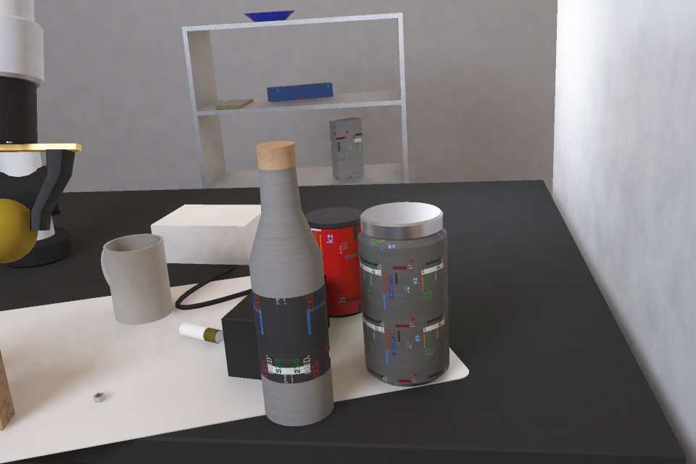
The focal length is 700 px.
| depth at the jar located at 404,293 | 597 mm |
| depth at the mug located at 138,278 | 784 mm |
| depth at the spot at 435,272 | 601 mm |
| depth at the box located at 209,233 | 969 mm |
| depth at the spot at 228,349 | 659 mm |
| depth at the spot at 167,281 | 815 mm |
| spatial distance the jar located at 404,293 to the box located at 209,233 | 446 mm |
